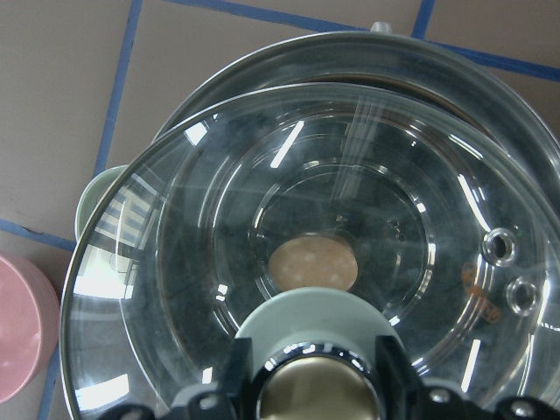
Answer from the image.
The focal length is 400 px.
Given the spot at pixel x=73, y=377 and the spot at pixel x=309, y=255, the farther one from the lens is the spot at pixel x=309, y=255.
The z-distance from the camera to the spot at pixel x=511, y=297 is 19.9 cm.
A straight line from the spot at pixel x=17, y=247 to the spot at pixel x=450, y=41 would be 42.0 cm long.
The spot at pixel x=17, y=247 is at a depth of 37.7 cm.
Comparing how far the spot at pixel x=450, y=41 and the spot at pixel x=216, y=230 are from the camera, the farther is the spot at pixel x=450, y=41.
